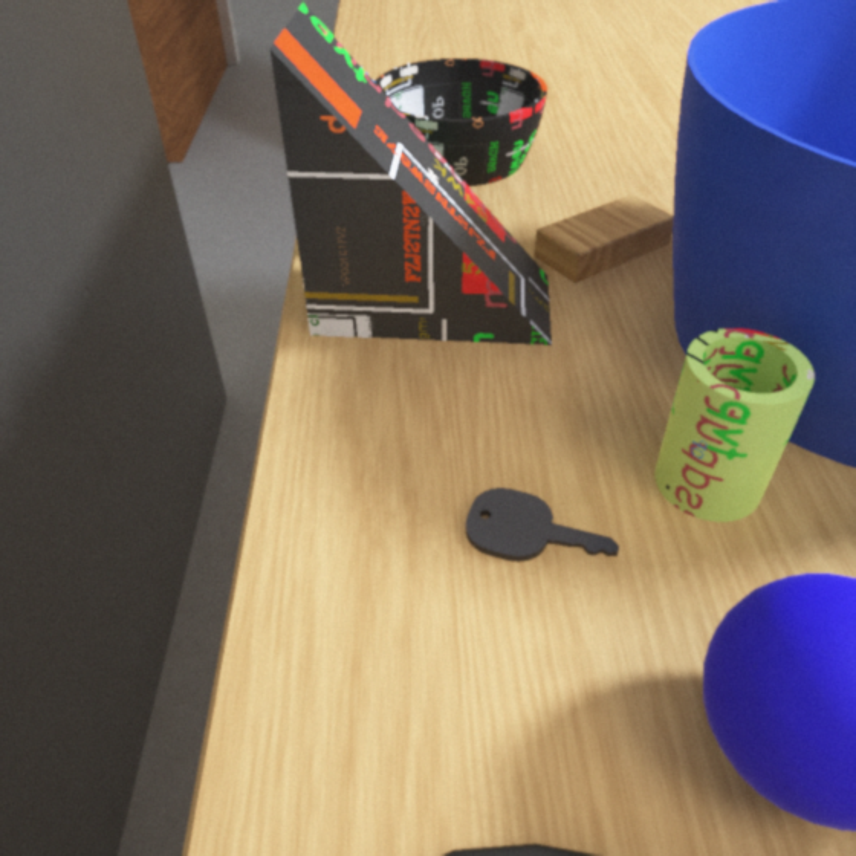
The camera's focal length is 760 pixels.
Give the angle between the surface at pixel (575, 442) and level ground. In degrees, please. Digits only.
0
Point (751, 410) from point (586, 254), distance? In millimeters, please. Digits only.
153
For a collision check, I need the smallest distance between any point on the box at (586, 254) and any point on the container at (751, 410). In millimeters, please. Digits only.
112
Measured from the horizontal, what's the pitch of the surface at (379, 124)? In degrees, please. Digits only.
48
